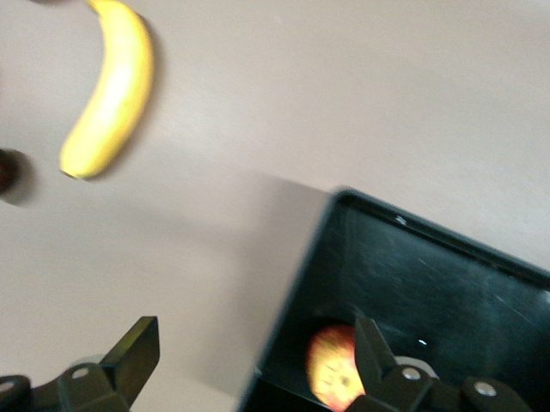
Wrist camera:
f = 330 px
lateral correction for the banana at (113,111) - Left 14.9 cm
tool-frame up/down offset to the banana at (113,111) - Up 14.4 cm
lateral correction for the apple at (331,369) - Right 5.8 cm
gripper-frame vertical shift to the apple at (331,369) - Down 9.2 cm
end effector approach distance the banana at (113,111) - 17.0 cm
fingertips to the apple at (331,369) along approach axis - 12.4 cm
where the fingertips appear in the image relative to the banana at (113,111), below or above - Below
